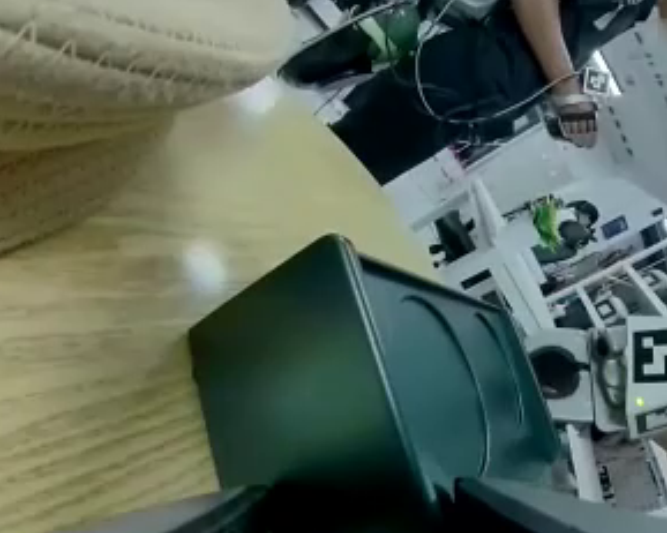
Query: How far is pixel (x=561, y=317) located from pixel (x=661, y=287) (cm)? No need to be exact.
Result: 86 centimetres
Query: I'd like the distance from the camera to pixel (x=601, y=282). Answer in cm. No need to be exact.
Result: 247 centimetres
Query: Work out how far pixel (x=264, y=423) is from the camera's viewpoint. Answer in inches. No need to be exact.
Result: 5 inches
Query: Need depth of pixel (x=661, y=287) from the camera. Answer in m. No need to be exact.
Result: 2.04 metres
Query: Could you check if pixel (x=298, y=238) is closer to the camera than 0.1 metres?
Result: no
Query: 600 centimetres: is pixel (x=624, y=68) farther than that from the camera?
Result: no
